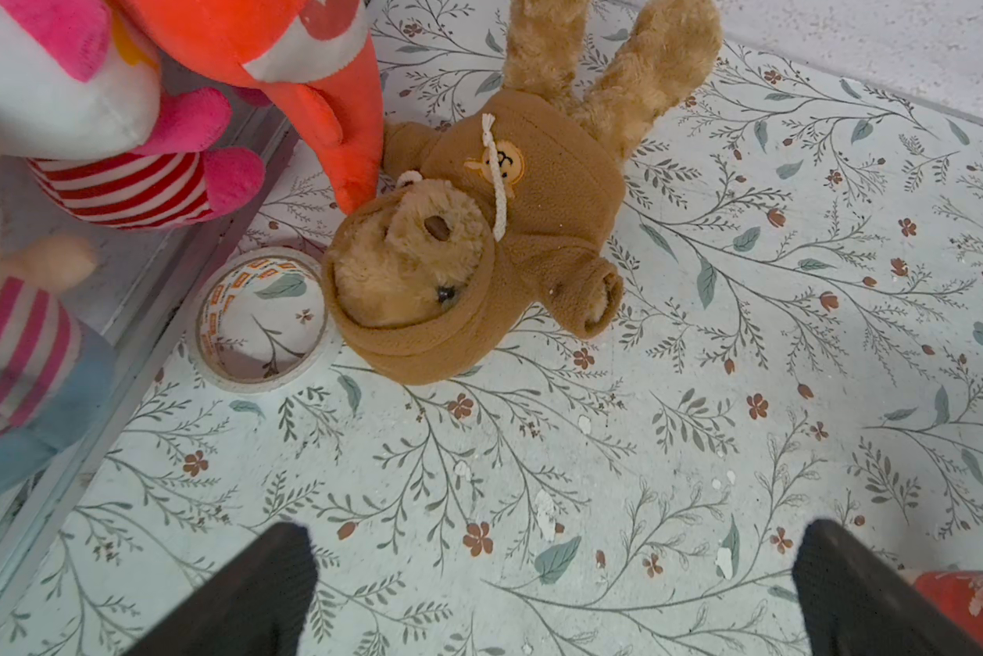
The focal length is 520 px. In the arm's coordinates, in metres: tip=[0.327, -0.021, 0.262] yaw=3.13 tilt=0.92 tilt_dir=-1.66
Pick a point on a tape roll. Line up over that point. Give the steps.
Tape roll: pixel (260, 317)
Spot straight below the gripper: (527, 529)
Gap right in the picture ≈ -0.185 m
Gap up in the picture ≈ 0.122 m
Picture right, in the arm's axes = (cos(yaw), sin(yaw)) = (cos(3.13), sin(3.13)) = (-1.000, 0.012)
Picture up, in the arm's axes = (-sin(yaw), cos(yaw)) = (-0.012, -1.000)
Move = gap right × picture right + gap up × picture up = -0.185 × (-1.000, 0.012) + 0.122 × (-0.012, -1.000) = (0.184, -0.124) m
New position = tip + move = (0.327, -0.021) + (0.184, -0.124) = (0.511, -0.145) m
Distance to move = √(0.184² + (-0.124)²) = 0.222 m
Lined up before moving (within 0.02 m)? 0.222 ≥ 0.02, so no
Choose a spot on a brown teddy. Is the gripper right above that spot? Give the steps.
Brown teddy: pixel (487, 225)
Spot straight below the gripper: (527, 529)
Gap right in the picture ≈ -0.031 m
Gap up in the picture ≈ 0.145 m
Picture right, in the arm's axes = (cos(yaw), sin(yaw)) = (cos(3.13), sin(3.13)) = (-1.000, 0.012)
Picture up, in the arm's axes = (-sin(yaw), cos(yaw)) = (-0.012, -1.000)
Move = gap right × picture right + gap up × picture up = -0.031 × (-1.000, 0.012) + 0.145 × (-0.012, -1.000) = (0.029, -0.145) m
New position = tip + move = (0.327, -0.021) + (0.029, -0.145) = (0.356, -0.166) m
Distance to move = √(0.029² + (-0.145)²) = 0.148 m
Lined up (within 0.02 m)? 0.148 ≥ 0.02, so no
